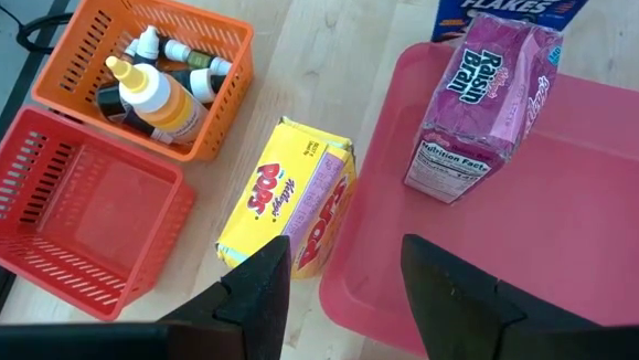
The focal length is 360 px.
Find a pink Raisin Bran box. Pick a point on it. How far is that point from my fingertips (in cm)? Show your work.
Where the fingertips would meet: pixel (344, 247), depth ≈ 11.0 cm
Pink Raisin Bran box: pixel (482, 104), depth ≈ 16.3 cm
Ahead = object depth - fingertip depth = 16.3 - 11.0 = 5.3 cm
Right of the fingertips ≈ 6.9 cm
Down from the fingertips ≈ -5.6 cm
Straight-line distance = sqrt(ahead^2 + right^2 + down^2) = sqrt(5.3^2 + 6.9^2 + (-5.6)^2) = 10.3 cm
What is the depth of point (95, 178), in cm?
31.5
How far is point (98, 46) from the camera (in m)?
0.307
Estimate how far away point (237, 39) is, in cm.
27.8
